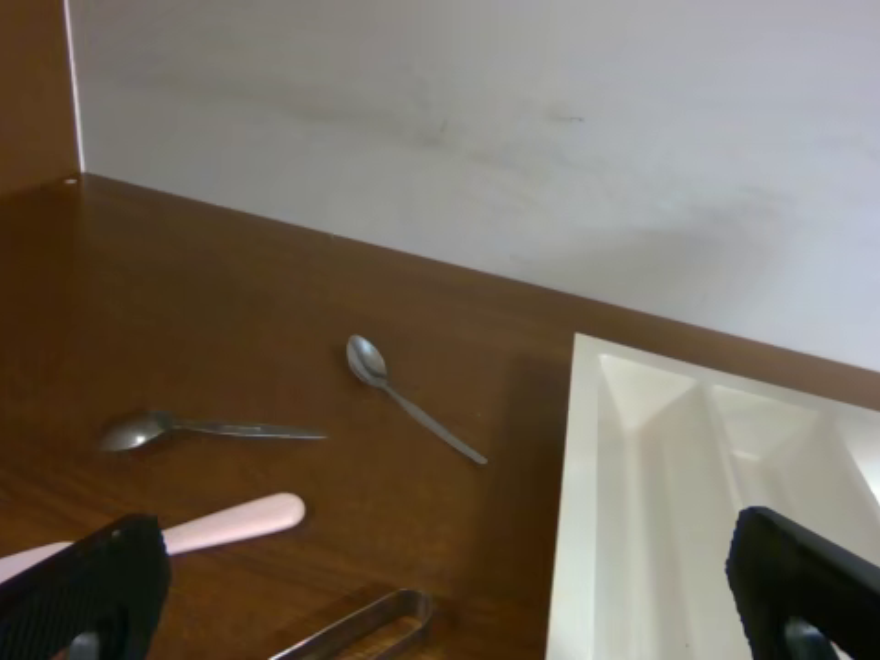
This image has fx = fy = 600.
how far sideways is the steel spoon at x=363, y=356 from the tool tip
No need to be exact. Looks like 66mm left.
How far is the steel spoon at x=363, y=356 from where the picture was taken? No need to be exact. Roughly 443mm from the viewpoint.
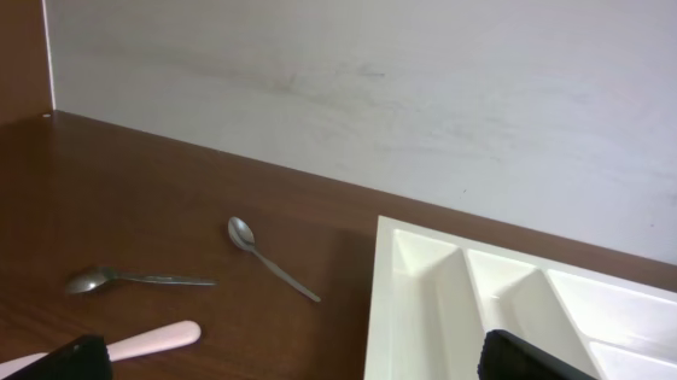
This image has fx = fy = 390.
how far sideways is the steel spoon at x=241, y=235 from the tool tip
No need to be exact. Looks like 63mm left.
How far is the steel spoon at x=241, y=235 from where the picture was taken? No need to be exact. Roughly 438mm from the viewpoint.
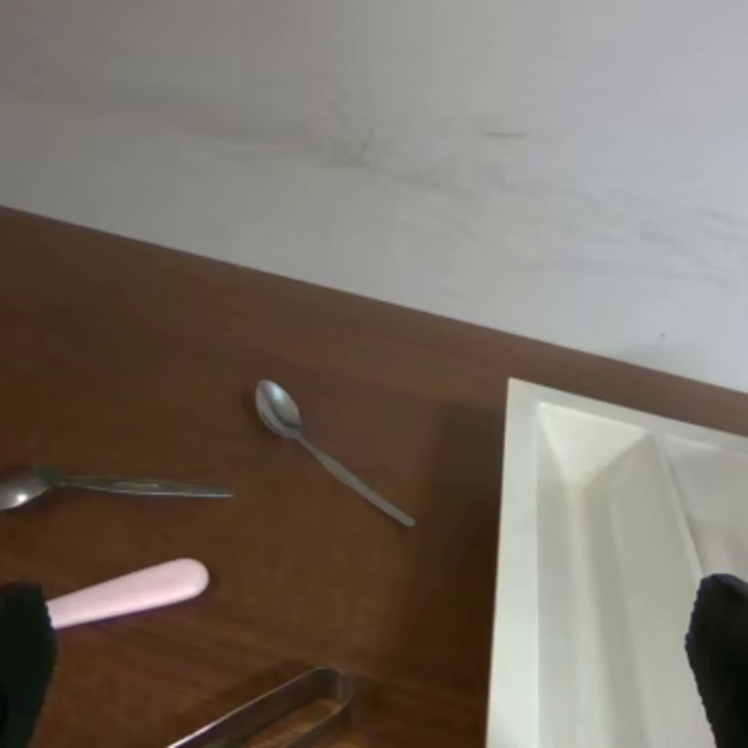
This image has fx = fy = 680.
how far sideways is the steel spoon at x=279, y=412 from the tool tip
No need to be exact. Looks like 63mm left.
How far is the steel spoon at x=279, y=412 from where the picture was taken? No need to be exact. Roughly 439mm from the viewpoint.
